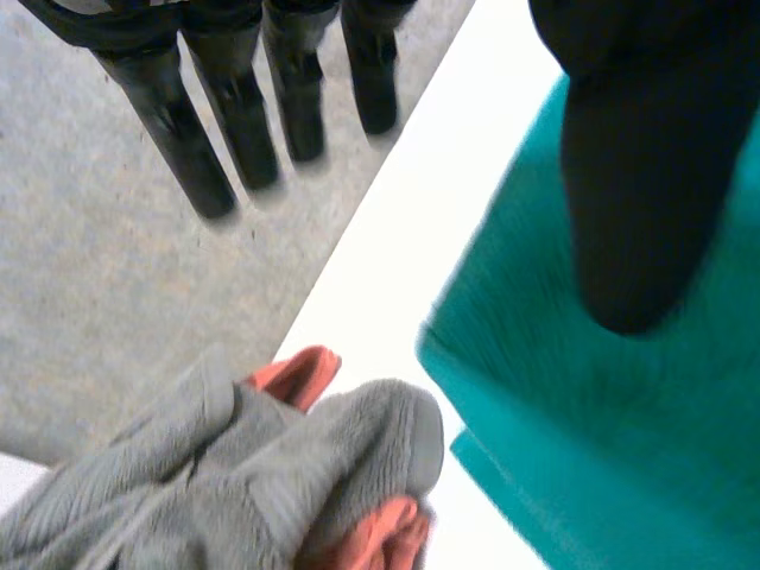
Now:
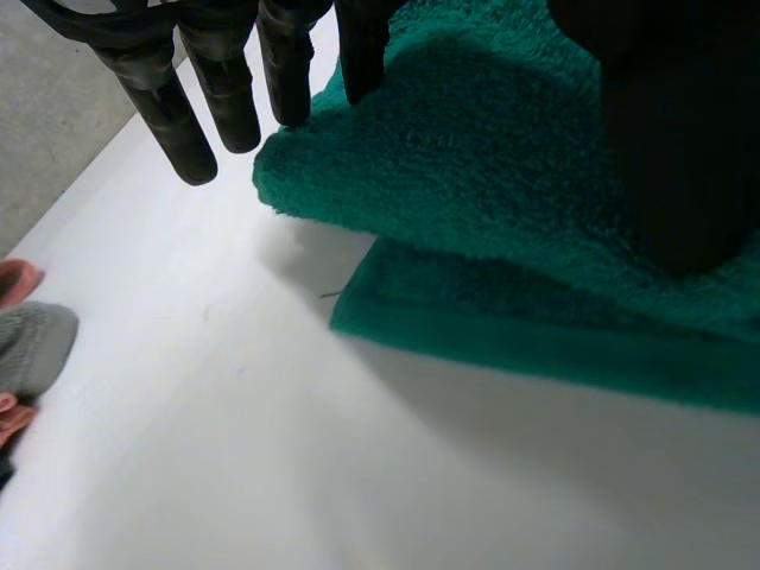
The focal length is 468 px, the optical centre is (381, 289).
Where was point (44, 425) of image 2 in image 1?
[459, 537]
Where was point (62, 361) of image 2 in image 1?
[440, 445]
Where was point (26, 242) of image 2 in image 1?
[293, 339]
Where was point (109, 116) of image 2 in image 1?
[344, 203]
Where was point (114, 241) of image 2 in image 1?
[430, 297]
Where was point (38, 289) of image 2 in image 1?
[340, 373]
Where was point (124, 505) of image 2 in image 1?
out of view
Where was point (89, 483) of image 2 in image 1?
out of view
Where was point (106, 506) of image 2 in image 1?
out of view
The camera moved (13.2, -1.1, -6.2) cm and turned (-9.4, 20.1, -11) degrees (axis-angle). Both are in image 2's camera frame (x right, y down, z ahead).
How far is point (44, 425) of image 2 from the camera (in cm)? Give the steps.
Same point in image 1: (459, 537)
Lens distortion: small
Corrected for the turn = (459, 537) rotated by (9.4, -20.1, 11) degrees = (254, 444)
Shift in x = 254 - 44 = 210 px
Pixels from centre = 254 - 381 = -127 px
Depth = (focal length × move right - pixels from centre × move ahead) / shift = (468 × 13.2 - (-127) × (-6.2)) / 210 = (6177.6 - 787.4) / 210 = 5390.2 / 210 = 25.7 cm
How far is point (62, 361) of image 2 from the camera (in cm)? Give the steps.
Same point in image 1: (440, 445)
Lens distortion: small
Corrected for the turn = (440, 445) rotated by (9.4, -20.1, 11) degrees = (252, 359)
Shift in x = 252 - 62 = 190 px
Pixels from centre = 252 - 381 = -129 px
Depth = (focal length × move right - pixels from centre × move ahead) / shift = (468 × 13.2 - (-129) × (-6.2)) / 190 = (6177.6 - 799.8) / 190 = 5377.8 / 190 = 28.3 cm
